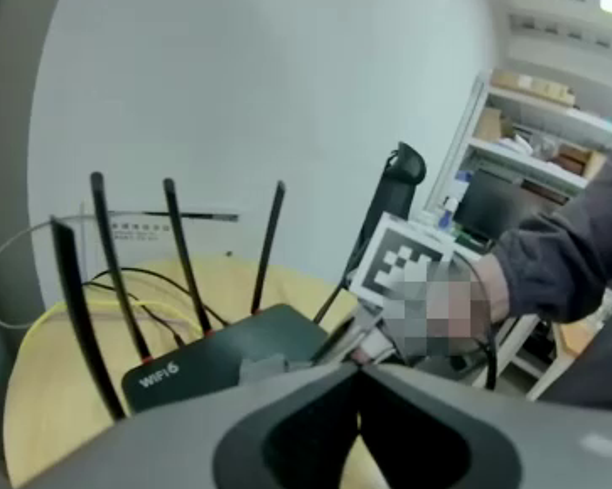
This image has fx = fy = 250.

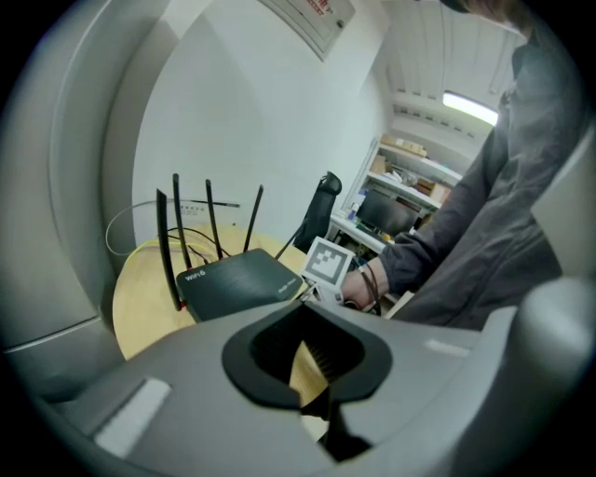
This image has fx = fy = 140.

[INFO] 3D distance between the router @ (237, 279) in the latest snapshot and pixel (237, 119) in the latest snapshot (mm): 524
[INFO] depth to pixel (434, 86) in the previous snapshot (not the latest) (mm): 1080
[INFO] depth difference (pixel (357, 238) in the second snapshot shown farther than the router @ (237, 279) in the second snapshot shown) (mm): 1070
